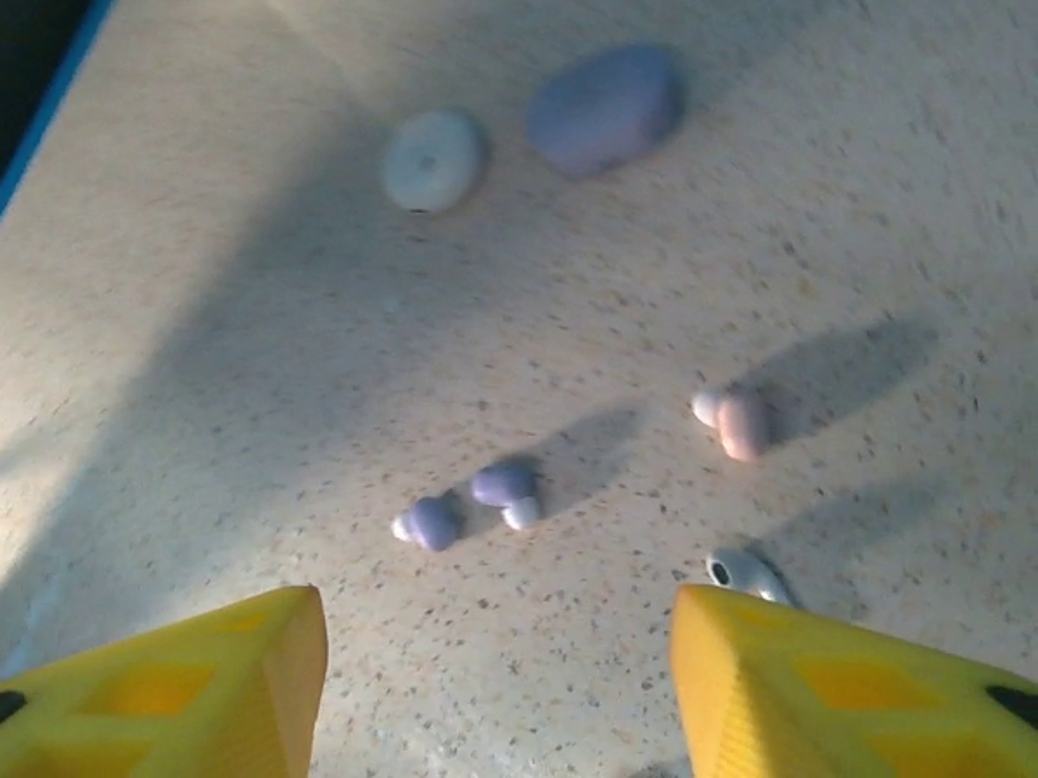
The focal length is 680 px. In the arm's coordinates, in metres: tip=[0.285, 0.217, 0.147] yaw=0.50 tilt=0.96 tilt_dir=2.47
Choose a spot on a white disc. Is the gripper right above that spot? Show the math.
White disc: at (433, 168)
Going straight down, the gripper lands at: (713, 635)
Gap right in the picture ≈ -0.088 m
Gap up in the picture ≈ 0.191 m
Picture right, in the arm's axes = (cos(yaw), sin(yaw)) = (cos(0.50), sin(0.50)) = (0.878, 0.479)
Picture up, in the arm's axes = (-sin(yaw), cos(yaw)) = (-0.479, 0.878)
Move = gap right · picture right + gap up · picture up = -0.088 · (0.878, 0.479) + 0.191 · (-0.479, 0.878) = (-0.169, 0.126) m
Target = tip + move = (0.285, 0.217) + (-0.169, 0.126) = (0.116, 0.343) m
Distance to move = √((-0.169)² + 0.126²) = 0.211 m
Lined up (within 0.02 m)? 0.211 ≥ 0.02, so no
